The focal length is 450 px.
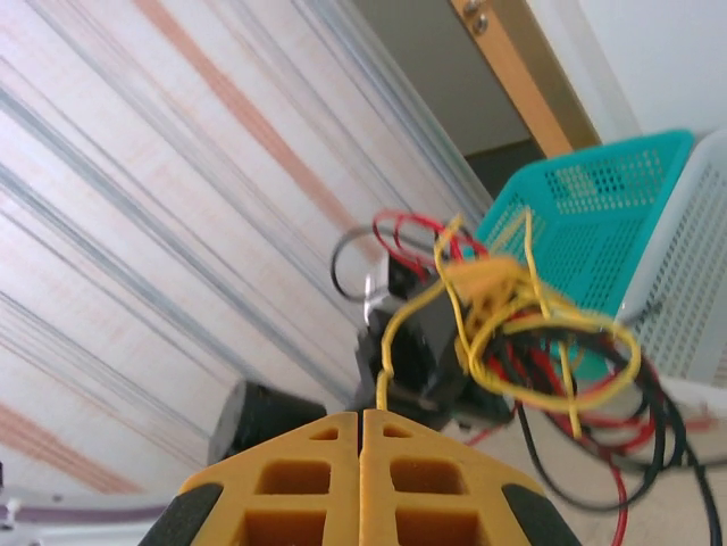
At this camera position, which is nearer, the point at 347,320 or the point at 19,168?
the point at 19,168

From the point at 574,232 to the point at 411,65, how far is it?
2.368 meters

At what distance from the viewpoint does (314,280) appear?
76.1 cm

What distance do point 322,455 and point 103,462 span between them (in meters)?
0.678

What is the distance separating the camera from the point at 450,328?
9.33 inches

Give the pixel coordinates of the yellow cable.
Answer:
(385, 377)

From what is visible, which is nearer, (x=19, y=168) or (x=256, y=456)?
(x=256, y=456)

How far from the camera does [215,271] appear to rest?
0.677 m

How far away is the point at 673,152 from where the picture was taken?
56.0 centimetres

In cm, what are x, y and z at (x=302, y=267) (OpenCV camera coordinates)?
(-9.7, -0.4, 75.1)

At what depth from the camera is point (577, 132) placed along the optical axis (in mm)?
753

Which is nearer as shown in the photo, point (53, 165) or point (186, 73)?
point (53, 165)

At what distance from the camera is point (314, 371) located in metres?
0.763

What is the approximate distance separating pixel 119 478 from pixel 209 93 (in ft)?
1.855

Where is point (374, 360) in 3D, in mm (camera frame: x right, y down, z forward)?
(8, 51, 255)

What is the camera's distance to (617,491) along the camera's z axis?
16.41 inches

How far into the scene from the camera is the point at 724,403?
318mm

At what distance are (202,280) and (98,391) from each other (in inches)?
7.98
